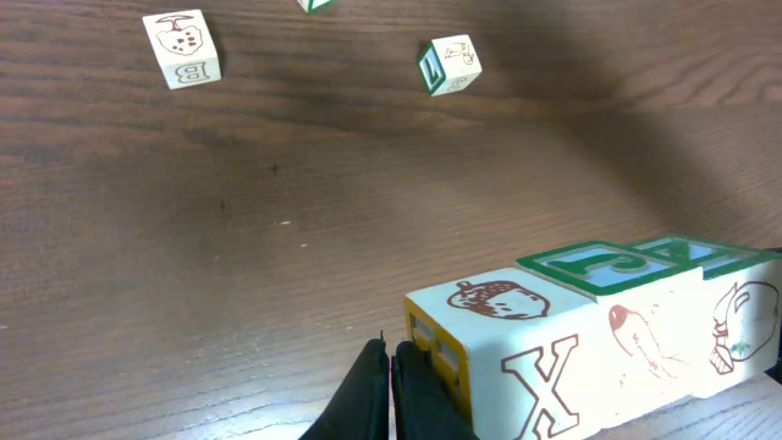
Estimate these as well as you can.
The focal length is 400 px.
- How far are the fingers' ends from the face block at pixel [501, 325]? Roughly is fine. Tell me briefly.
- 29 mm in a straight line.
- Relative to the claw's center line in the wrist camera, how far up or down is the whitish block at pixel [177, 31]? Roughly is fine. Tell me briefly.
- Target offset 71 mm up.
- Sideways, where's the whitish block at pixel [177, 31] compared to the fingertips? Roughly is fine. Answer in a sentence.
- My estimate is 117 mm left.
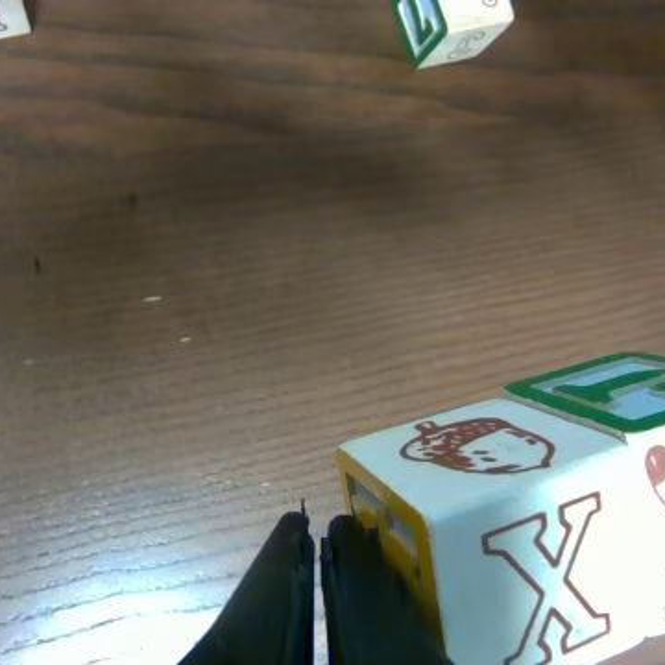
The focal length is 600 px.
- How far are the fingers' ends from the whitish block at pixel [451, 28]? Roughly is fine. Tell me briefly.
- 194 mm in a straight line.
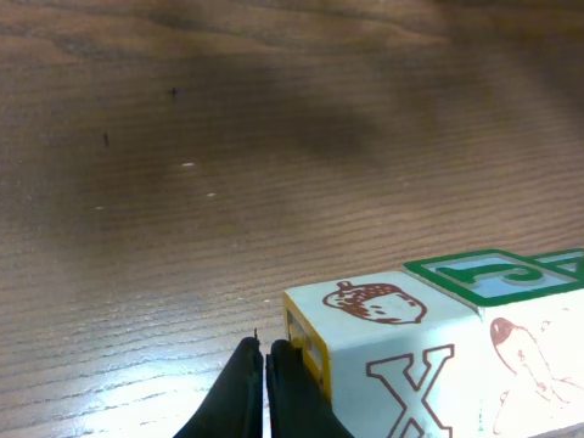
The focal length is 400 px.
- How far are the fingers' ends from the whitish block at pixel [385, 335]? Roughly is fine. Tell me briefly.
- 31 mm in a straight line.
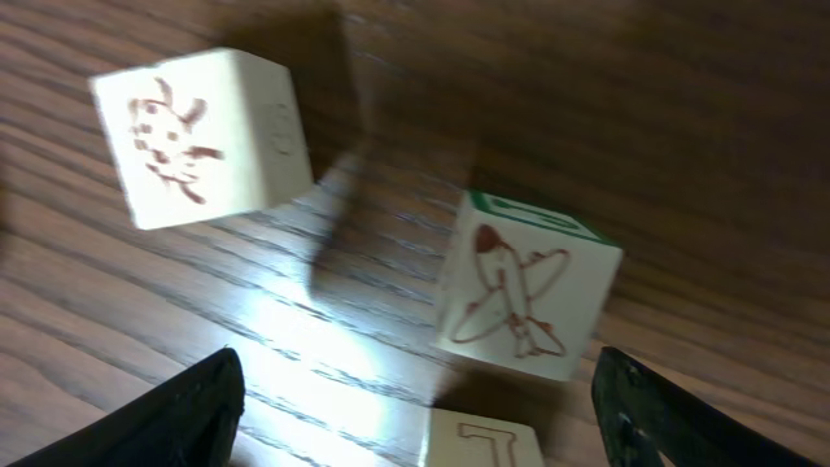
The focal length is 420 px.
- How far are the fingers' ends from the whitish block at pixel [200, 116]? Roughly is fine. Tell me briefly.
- 71 mm in a straight line.
